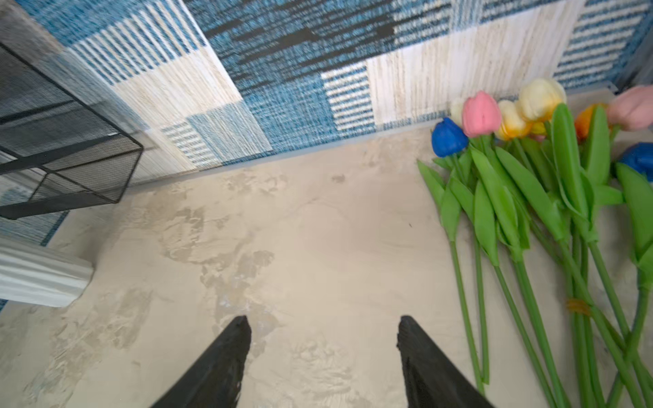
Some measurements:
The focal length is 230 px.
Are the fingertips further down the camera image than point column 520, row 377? no
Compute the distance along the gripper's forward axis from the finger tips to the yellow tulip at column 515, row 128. ~0.202 m
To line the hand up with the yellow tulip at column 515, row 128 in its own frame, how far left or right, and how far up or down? right by 0.221 m, up by 0.040 m
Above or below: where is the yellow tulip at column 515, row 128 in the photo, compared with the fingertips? above
